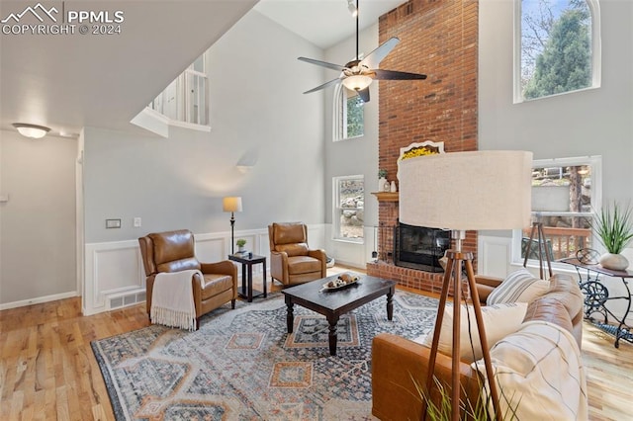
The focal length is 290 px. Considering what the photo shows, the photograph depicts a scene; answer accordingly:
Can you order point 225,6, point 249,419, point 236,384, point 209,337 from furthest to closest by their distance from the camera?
point 209,337, point 236,384, point 249,419, point 225,6

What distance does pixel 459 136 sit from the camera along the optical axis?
14.6 ft

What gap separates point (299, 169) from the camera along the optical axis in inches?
237

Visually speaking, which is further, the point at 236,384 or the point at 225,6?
the point at 236,384

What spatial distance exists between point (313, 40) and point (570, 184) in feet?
17.3

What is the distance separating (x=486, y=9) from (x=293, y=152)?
379 centimetres

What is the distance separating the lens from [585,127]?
11.1 ft

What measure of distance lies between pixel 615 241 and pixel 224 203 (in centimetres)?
468

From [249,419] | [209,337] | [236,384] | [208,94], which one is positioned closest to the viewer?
[249,419]

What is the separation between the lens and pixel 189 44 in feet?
5.80

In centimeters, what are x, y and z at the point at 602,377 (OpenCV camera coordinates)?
(220, 128, 225)

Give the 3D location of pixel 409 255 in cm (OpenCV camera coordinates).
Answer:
(157, 76, 493)

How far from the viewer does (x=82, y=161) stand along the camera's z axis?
3.63 meters

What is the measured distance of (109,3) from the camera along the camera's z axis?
1361 mm

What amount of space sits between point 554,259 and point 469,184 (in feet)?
12.5

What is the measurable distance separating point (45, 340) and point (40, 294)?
1.48 meters

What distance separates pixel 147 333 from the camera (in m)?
3.01

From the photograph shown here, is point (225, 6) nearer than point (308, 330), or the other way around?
point (225, 6)

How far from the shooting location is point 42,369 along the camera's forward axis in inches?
93.9

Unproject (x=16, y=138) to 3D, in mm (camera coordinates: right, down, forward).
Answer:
(-3769, -900, 3684)

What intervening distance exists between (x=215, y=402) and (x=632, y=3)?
543 centimetres

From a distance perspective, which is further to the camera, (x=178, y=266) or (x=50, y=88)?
(x=178, y=266)

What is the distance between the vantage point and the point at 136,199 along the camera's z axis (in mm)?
3975
